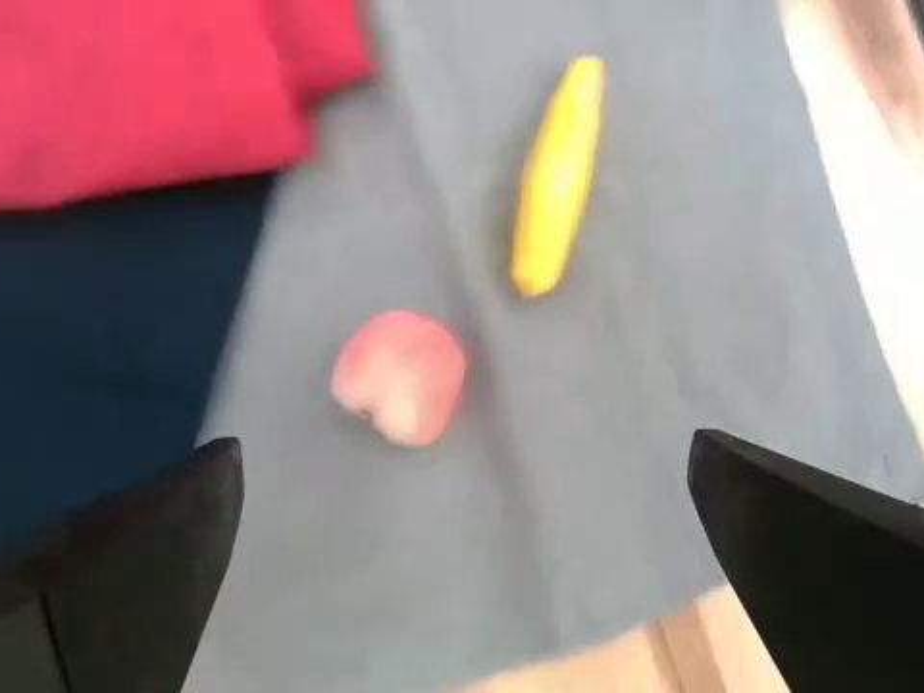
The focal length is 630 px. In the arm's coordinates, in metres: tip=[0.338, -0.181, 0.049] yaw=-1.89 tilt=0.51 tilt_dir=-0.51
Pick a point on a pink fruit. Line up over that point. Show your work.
Pink fruit: pixel (399, 376)
Spot straight below the gripper: (421, 456)
Offset right in the picture ≈ -0.008 m
Offset up in the picture ≈ 0.019 m
Picture right, in the arm's axes = (cos(yaw), sin(yaw)) = (cos(-1.89), sin(-1.89)) = (-0.314, -0.949)
Picture up, in the arm's axes = (-sin(yaw), cos(yaw)) = (0.949, -0.314)
Move = offset right × picture right + offset up × picture up = -0.008 × (-0.314, -0.949) + 0.019 × (0.949, -0.314) = (0.021, 0.002) m
Goal = tip + move = (0.338, -0.181) + (0.021, 0.002) = (0.359, -0.179) m
Length of the move = √(0.021² + 0.002²) = 0.021 m
Lined up before moving (within 0.02 m)? 0.021 ≥ 0.02, so no
